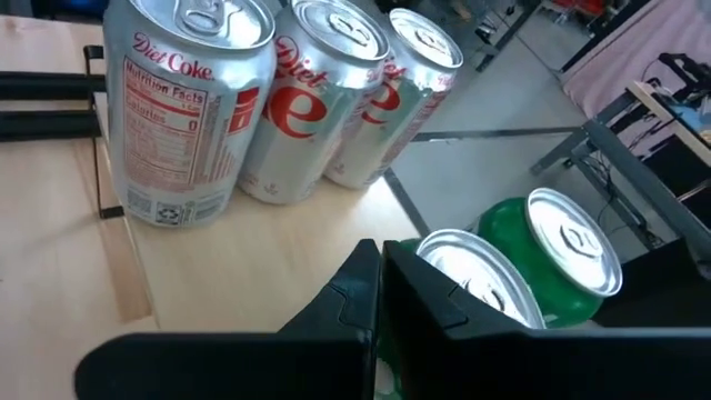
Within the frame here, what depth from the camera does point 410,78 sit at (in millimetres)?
207

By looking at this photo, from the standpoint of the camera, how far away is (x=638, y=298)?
172.0 centimetres

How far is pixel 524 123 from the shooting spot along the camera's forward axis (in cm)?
302.7

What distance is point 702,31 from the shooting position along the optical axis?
9.854 feet

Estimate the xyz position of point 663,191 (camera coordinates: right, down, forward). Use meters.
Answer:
(1.794, -0.022, 2.057)

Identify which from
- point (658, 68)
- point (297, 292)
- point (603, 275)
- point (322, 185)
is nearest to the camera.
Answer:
point (603, 275)

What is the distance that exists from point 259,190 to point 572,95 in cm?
441.8

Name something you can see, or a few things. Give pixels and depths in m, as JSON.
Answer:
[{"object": "green can", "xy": [472, 277], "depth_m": 0.120}]

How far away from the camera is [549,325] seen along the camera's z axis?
15.4cm

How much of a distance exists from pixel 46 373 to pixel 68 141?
0.724ft

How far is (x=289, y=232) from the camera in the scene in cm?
24.2

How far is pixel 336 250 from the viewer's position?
0.250 metres

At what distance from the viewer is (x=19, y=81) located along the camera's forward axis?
35.1 centimetres

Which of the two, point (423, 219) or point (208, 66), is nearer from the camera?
point (208, 66)

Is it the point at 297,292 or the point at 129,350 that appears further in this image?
the point at 297,292

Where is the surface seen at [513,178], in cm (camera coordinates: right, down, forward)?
(108.1, -11.7, 241.9)

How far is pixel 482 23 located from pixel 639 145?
150.4 cm

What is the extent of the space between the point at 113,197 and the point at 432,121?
2.229 metres
